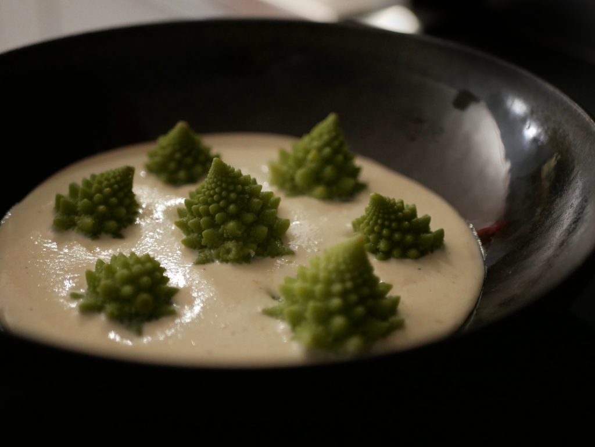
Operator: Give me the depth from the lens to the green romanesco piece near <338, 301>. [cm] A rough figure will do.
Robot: Approx. 29 centimeters
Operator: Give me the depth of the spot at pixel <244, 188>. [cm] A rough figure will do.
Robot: Approx. 34 centimeters
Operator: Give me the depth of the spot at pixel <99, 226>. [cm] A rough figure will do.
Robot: Approx. 36 centimeters
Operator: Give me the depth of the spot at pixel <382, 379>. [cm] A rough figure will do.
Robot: Approx. 26 centimeters
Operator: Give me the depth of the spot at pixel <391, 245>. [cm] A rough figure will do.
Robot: Approx. 35 centimeters
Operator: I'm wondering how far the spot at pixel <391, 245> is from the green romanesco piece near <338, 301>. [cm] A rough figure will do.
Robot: Approx. 6 centimeters
